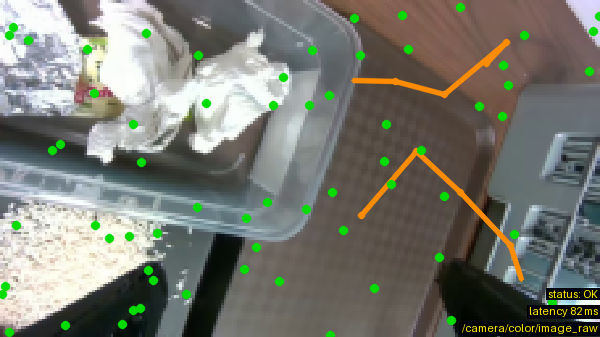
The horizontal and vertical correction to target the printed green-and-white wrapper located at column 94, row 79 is 13.0 cm to the left and 3.9 cm up.
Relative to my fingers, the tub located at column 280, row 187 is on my left.
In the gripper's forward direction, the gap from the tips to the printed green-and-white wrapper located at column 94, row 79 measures 12.4 cm.
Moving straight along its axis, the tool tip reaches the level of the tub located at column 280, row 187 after 10.7 cm.
